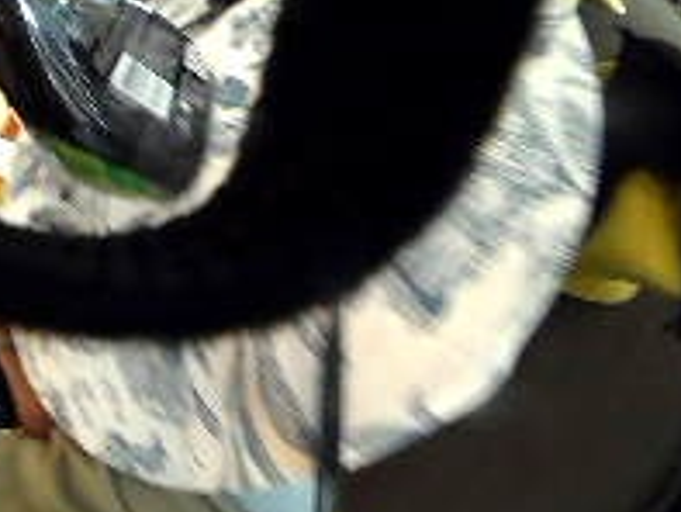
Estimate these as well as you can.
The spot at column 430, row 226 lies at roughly 4 inches from the camera.
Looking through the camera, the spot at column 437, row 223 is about 4 inches away.
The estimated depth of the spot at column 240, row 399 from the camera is 4 inches.
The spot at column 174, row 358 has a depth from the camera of 4 inches.
